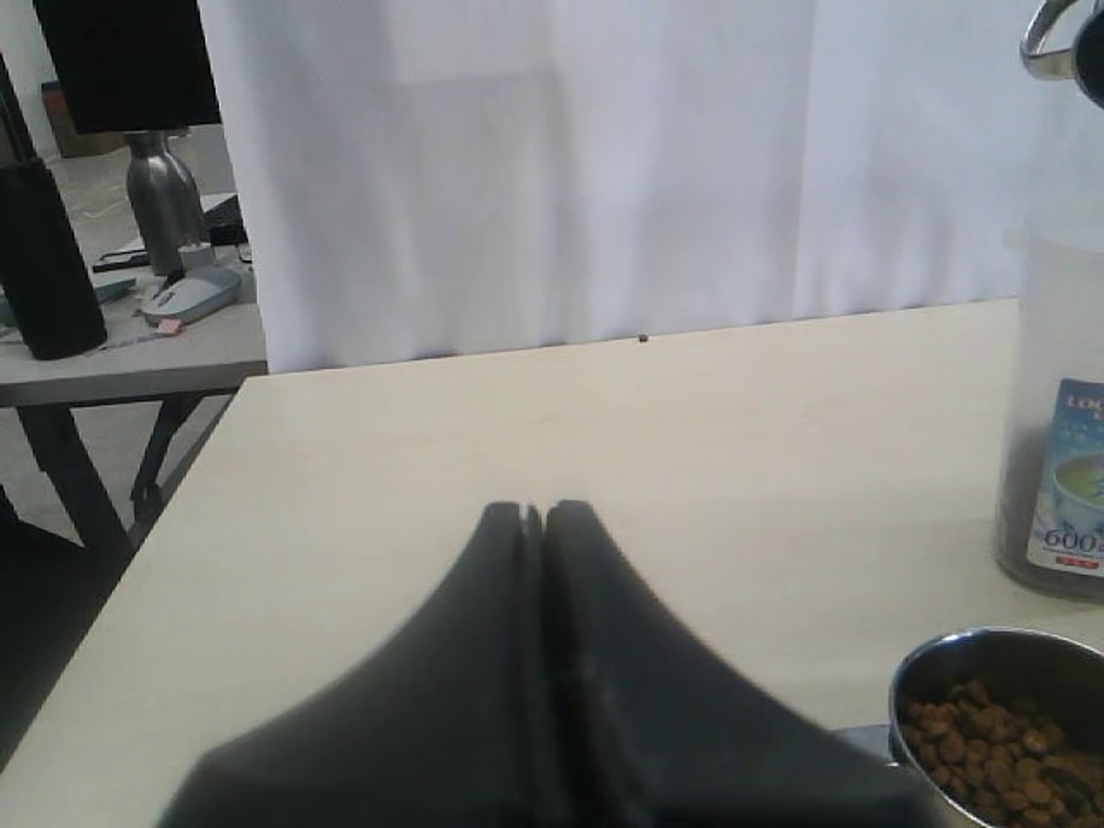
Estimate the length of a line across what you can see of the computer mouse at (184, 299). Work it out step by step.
Physical size ≈ 11.4 cm
Opposite edges: (147, 319), (236, 274)
Size in pixels = sqrt((236 - 147)^2 + (319 - 274)^2) = 100 px
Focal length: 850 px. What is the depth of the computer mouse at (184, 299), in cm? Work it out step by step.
Distance from the camera = focal length * physical size / size in pixels = 850 * 11.4 / 100 = 96.9 cm
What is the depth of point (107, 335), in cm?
87.9
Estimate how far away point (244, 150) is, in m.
0.607
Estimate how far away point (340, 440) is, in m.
0.589
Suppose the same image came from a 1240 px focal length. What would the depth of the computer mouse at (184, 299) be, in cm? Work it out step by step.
Distance from the camera = focal length * physical size / size in pixels = 1240 * 11.4 / 100 = 141.4 cm
